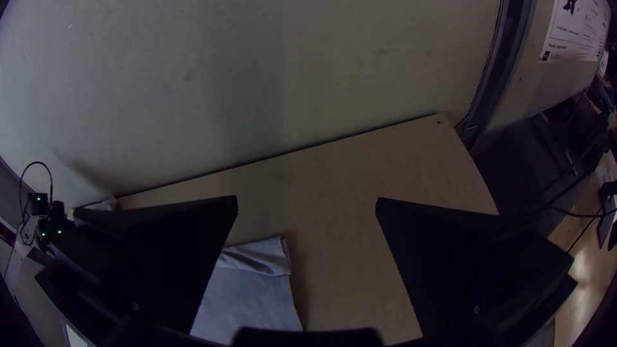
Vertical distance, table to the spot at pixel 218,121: 0.095 m.
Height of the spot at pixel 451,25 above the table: 0.173 m.
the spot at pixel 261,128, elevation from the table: 0.056 m.
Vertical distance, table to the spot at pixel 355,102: 0.060 m.
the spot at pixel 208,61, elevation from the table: 0.192 m.
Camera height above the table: 0.299 m.
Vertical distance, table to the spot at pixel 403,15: 0.191 m.
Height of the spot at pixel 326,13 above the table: 0.207 m.
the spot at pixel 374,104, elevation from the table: 0.046 m.
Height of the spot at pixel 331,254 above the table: 0.000 m.
